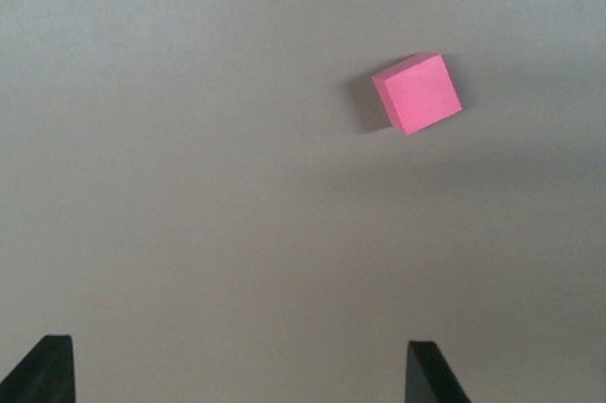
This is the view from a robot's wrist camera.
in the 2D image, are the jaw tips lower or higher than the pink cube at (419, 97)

Lower.

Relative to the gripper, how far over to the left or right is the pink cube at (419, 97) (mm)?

Right: 147 mm.

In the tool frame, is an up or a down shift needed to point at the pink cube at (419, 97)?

Up.

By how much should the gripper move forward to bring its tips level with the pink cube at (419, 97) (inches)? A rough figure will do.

15 in.

